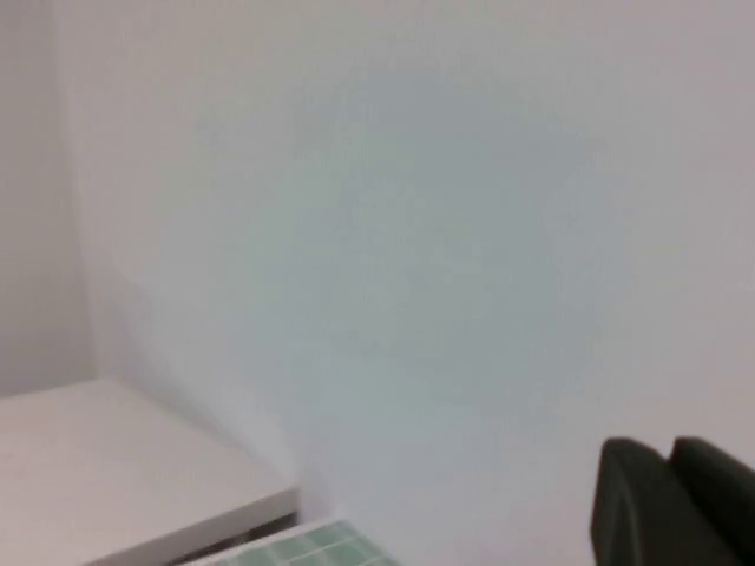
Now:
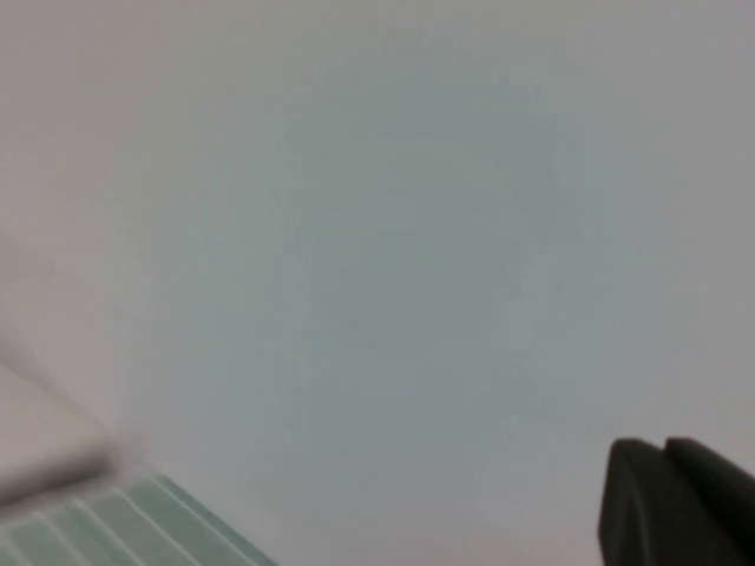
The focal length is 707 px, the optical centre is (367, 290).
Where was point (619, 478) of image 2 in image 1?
on the gripper
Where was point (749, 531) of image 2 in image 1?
on the gripper
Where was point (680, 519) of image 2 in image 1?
on the gripper
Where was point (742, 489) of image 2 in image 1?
on the gripper
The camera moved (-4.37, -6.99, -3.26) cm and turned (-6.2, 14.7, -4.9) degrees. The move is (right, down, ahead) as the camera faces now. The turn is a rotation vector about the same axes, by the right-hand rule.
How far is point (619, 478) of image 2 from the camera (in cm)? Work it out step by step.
Match in image 1: it moves with the camera, so can't triangulate
Estimated depth ~ 10.8 cm
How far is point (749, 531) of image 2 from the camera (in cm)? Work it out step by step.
Match in image 1: it moves with the camera, so can't triangulate
Estimated depth ~ 8.8 cm
